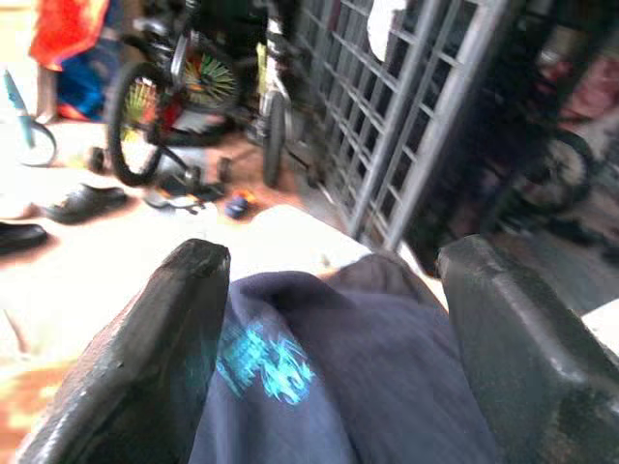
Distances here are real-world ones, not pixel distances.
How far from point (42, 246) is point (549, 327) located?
4.253ft

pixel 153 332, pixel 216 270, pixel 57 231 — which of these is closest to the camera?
pixel 153 332

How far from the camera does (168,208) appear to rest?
4.327ft

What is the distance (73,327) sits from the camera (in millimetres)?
931

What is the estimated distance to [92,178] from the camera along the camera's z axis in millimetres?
1368

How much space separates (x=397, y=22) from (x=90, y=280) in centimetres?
109.3

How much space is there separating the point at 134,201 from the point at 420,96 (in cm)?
95.4

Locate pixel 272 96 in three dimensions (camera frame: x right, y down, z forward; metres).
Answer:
(-0.140, -0.492, 1.489)

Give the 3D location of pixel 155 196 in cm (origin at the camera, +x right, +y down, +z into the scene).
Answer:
(-52.5, -9.9, 133.6)

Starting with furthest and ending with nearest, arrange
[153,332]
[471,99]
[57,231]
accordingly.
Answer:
1. [57,231]
2. [471,99]
3. [153,332]

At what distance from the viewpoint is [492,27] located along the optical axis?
2.756 ft

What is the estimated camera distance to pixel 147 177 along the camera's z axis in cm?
135.6

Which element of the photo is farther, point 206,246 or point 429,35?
point 429,35

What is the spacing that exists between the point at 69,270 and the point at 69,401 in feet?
3.83

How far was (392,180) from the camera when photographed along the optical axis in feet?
3.83

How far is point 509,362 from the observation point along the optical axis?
7.0 cm

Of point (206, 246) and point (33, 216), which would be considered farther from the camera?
point (33, 216)

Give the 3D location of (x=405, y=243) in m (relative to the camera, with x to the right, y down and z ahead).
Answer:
(0.281, 0.051, 1.141)

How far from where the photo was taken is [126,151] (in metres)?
1.20

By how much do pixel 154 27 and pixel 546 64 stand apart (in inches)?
43.85

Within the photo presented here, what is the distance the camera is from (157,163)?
1.39 meters

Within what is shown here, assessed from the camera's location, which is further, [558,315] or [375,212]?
[375,212]
